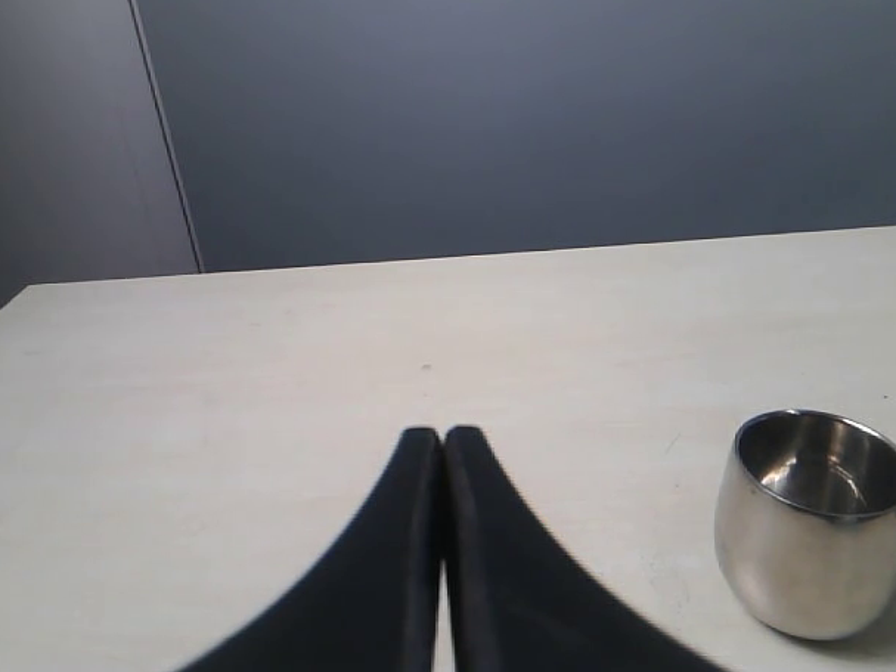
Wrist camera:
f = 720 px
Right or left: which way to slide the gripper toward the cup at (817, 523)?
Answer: Right.
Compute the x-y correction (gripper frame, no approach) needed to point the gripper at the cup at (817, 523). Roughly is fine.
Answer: 0.15m right, 0.12m down.
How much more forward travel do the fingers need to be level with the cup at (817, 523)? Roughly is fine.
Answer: 0.15m.
